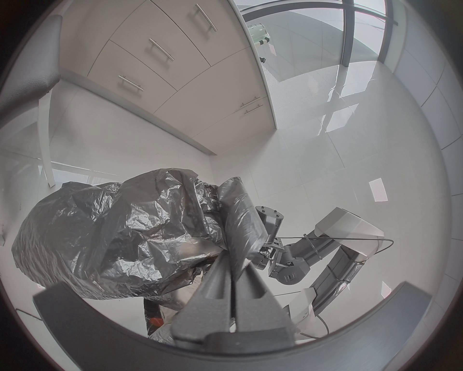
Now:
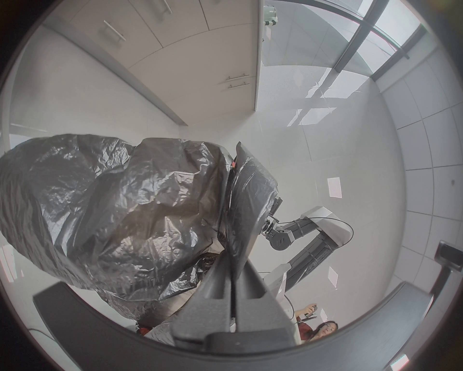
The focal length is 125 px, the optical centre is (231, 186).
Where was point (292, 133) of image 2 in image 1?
[318, 142]
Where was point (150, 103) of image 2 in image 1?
[179, 140]
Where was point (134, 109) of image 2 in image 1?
[166, 147]
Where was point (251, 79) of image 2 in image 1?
[263, 100]
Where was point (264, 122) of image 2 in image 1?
[288, 137]
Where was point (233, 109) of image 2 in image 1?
[255, 132]
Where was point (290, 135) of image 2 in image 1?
[316, 145]
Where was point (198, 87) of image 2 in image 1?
[217, 119]
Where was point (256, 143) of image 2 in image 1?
[283, 160]
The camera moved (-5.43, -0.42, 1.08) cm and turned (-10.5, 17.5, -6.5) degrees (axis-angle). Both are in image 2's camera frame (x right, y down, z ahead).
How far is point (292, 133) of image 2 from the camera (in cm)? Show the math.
Same point in image 1: (318, 142)
Lens distortion: too large to triangulate
Depth by eye: about 101.6 cm
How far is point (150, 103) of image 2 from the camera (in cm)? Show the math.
Same point in image 1: (179, 140)
Lens distortion: too large to triangulate
Depth by eye: about 72.3 cm
